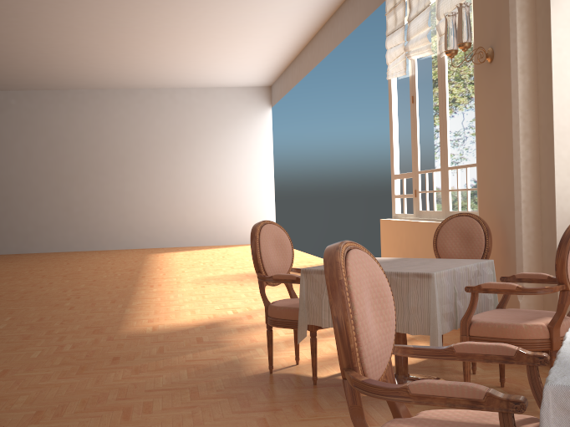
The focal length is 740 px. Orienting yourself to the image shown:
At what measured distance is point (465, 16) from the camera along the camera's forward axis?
15.5 ft

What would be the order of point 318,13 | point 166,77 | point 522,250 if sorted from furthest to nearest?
point 166,77, point 318,13, point 522,250

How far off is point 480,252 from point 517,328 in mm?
1269

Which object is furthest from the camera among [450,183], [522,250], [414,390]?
[450,183]

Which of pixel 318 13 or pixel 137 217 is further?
pixel 137 217

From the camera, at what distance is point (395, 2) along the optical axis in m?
8.28

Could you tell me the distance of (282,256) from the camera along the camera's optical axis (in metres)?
4.66

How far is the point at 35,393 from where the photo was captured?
4.17 metres

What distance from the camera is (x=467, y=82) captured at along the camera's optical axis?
258 inches

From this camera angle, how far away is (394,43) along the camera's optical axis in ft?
27.3

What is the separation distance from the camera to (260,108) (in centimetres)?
1886

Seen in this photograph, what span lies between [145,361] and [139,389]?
0.78 metres

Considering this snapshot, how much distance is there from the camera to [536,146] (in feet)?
15.2

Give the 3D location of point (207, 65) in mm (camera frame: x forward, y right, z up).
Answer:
(15729, -1647, 3145)

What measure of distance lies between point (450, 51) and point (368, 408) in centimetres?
248

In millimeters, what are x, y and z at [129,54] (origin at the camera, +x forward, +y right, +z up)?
(14261, -3020, 3075)

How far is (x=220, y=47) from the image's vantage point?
1395cm

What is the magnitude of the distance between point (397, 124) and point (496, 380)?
4.76 m

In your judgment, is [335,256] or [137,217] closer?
[335,256]

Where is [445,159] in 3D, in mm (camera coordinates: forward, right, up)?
(7094, 1519, 514)

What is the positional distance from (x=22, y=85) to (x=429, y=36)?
12.5 metres

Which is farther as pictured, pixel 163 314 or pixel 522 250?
pixel 163 314

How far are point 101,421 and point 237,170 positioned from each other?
15.4 m
